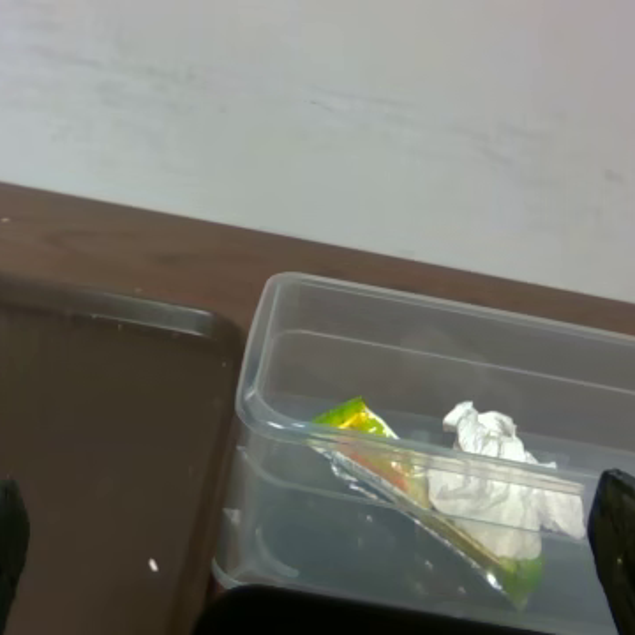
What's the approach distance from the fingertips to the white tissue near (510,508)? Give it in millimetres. 147
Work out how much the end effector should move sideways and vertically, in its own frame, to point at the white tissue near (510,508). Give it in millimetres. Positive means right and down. [+105, +134]
